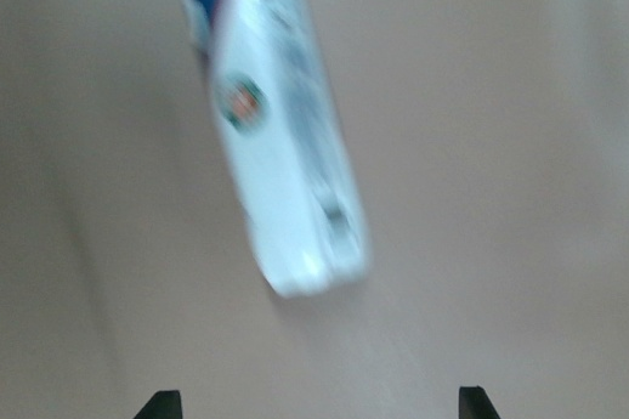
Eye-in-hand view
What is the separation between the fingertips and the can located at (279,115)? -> about 18.3 centimeters
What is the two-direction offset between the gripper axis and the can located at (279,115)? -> 3.3 centimeters to the left and 11.2 centimeters up
